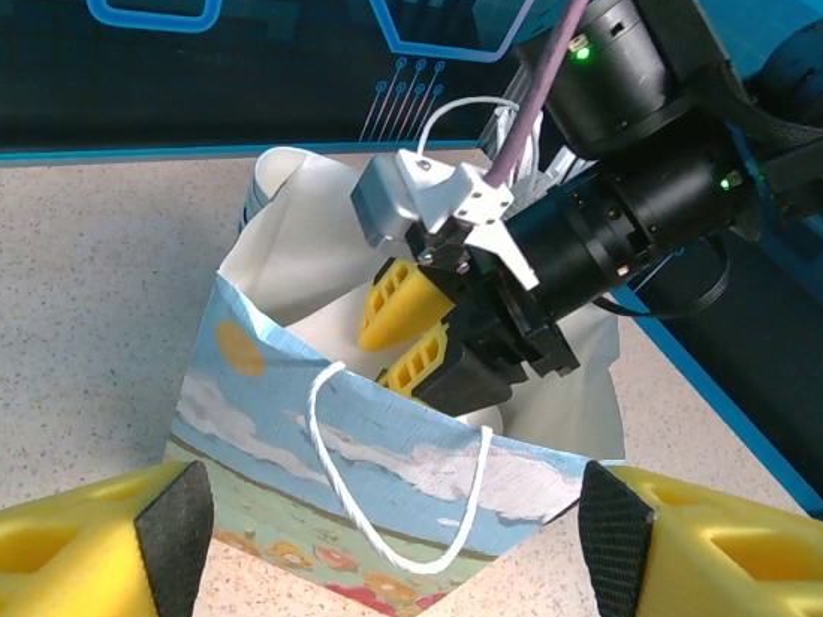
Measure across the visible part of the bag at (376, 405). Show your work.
Actual span ≈ 19.7 cm
Edges: (206, 309), (562, 511)
Span in pixels = √((562 - 206)² + (511 - 309)²) = 409 px
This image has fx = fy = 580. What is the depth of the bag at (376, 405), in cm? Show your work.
Distance = focal length · actual span / span in pixels = 580 · 19.7 / 409 = 27.9 cm
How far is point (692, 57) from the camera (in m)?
0.228
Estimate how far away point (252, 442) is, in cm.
31.1
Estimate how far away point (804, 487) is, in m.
0.737
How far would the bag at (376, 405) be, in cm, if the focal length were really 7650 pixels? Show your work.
Distance = focal length · actual span / span in pixels = 7650 · 19.7 / 409 = 368.5 cm
